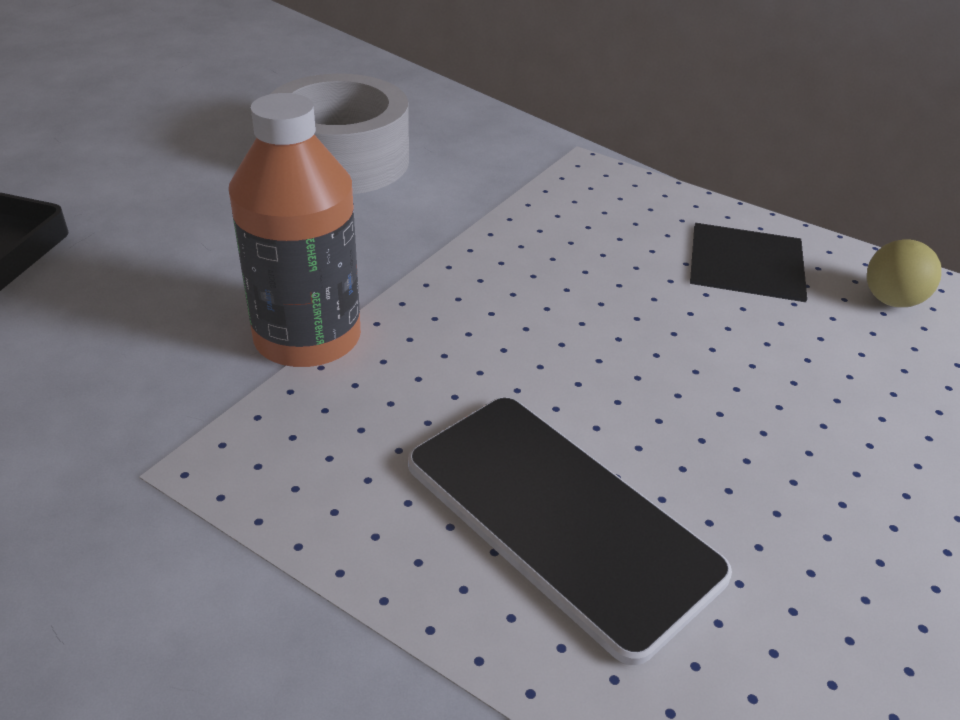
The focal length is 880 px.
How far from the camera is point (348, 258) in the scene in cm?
47.4

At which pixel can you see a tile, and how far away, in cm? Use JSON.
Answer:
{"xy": [748, 262], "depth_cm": 59.4}

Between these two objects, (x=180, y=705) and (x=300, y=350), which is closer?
(x=180, y=705)

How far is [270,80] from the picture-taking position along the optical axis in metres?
0.793

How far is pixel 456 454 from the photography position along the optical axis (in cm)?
44.1

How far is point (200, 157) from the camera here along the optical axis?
2.232ft

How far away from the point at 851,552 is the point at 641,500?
0.329 ft

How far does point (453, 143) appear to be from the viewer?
71.5cm

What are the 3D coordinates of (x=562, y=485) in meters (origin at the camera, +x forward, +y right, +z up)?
(0.429, 0.040, -0.061)

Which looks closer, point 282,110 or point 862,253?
point 282,110

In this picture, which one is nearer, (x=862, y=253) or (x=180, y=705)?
(x=180, y=705)

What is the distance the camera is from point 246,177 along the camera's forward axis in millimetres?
439

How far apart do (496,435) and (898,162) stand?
552 mm

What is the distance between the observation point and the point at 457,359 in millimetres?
509

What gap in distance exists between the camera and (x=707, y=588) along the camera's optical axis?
0.387 m

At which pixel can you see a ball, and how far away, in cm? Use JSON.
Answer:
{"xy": [904, 273], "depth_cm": 53.8}

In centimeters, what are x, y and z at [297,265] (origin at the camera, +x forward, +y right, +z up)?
(45.4, -9.4, 4.9)

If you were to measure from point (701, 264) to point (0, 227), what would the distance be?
0.469 metres

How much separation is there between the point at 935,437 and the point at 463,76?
82.2cm
